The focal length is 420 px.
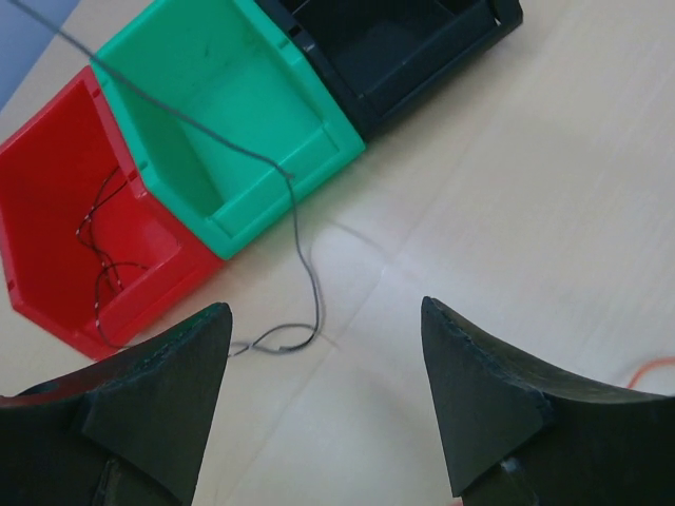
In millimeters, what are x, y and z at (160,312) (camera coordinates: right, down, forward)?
(-123, 39, 286)

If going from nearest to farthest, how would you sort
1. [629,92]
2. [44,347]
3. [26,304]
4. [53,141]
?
1. [629,92]
2. [26,304]
3. [53,141]
4. [44,347]

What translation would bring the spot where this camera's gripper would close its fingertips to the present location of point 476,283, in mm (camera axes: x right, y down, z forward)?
(84, -4, 92)

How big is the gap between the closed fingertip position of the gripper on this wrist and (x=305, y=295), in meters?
0.131

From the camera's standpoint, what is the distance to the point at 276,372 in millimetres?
271

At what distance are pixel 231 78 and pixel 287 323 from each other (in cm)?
22.1

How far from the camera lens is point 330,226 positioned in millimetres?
286

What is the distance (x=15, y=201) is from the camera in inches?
12.20

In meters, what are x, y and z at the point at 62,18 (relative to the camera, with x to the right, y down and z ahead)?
(-0.348, -0.298, 0.518)

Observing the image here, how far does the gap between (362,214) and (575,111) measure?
143 millimetres

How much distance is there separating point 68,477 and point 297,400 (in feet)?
0.680

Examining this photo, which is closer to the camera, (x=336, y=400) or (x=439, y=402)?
(x=439, y=402)

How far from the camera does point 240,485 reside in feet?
0.850

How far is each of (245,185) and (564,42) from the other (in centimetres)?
23.7

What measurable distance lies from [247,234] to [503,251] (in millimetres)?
156

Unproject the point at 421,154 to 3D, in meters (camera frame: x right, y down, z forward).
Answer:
(0.054, -0.067, 0.276)

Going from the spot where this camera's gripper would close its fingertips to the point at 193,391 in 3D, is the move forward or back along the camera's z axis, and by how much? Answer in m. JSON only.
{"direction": "back", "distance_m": 0.039}

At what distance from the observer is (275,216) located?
0.270m

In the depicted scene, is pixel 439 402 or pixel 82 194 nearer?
pixel 439 402

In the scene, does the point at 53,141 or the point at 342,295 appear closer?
the point at 342,295

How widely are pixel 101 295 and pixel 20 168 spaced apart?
0.119 metres

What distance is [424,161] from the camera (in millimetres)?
273

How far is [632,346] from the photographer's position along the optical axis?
205mm

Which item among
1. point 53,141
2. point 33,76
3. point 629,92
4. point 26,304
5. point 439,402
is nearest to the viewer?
point 439,402

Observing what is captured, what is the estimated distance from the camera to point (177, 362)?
0.329 feet

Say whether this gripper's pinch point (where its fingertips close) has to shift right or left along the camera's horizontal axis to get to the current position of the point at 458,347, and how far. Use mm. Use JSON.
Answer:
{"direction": "right", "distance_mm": 35}

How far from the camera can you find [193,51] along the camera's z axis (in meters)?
0.336
